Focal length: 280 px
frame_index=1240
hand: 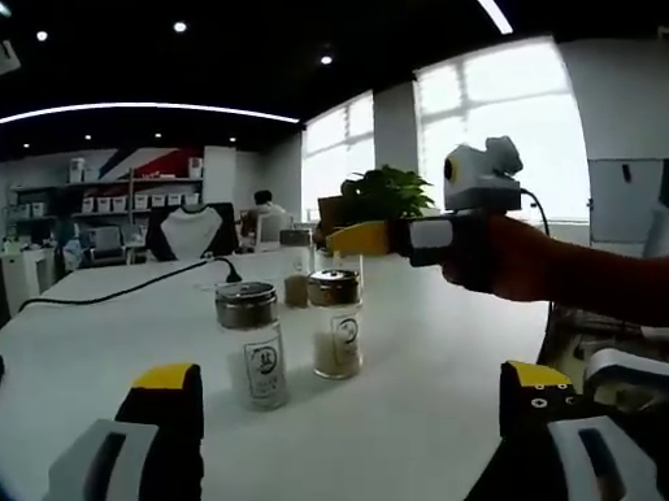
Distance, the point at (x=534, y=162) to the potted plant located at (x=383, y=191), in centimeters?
176 cm
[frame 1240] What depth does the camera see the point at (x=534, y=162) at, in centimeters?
178 cm
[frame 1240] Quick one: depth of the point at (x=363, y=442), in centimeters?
14 cm
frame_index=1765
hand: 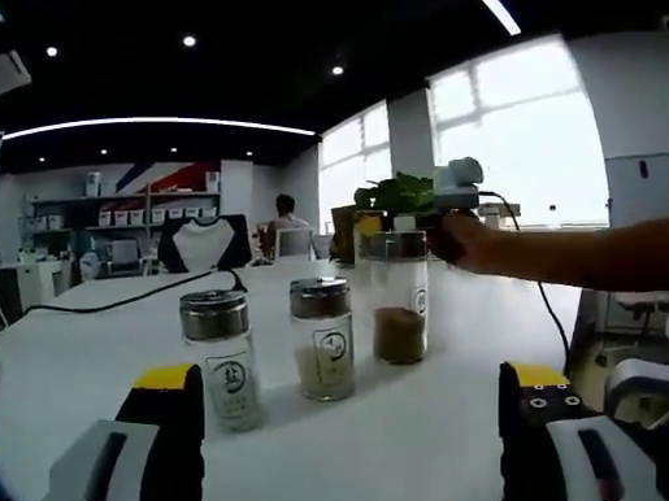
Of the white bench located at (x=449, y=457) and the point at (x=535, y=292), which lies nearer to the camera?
the white bench located at (x=449, y=457)
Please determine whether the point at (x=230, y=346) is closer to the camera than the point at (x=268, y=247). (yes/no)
yes
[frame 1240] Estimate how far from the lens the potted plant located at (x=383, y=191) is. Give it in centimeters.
102 cm
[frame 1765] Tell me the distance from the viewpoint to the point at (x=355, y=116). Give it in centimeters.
368 cm
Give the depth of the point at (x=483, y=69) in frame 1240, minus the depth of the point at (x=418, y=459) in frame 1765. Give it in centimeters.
186 cm
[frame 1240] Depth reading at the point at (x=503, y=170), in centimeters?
20 cm
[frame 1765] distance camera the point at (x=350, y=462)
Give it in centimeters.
12 cm
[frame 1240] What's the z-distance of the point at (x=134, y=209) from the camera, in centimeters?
372 cm
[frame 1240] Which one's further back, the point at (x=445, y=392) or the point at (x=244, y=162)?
the point at (x=244, y=162)
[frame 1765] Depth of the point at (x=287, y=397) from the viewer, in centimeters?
19 cm
